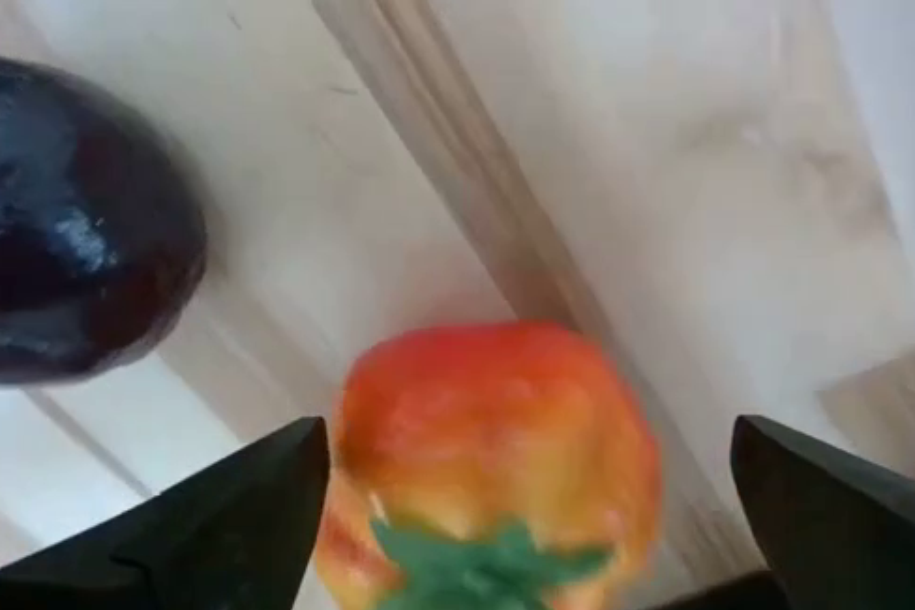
The TCP, moving up or down in the tool frame to center on the purple ball, needs to go 4.0 centimeters up.
With the gripper as reference, the purple ball sits to the left.
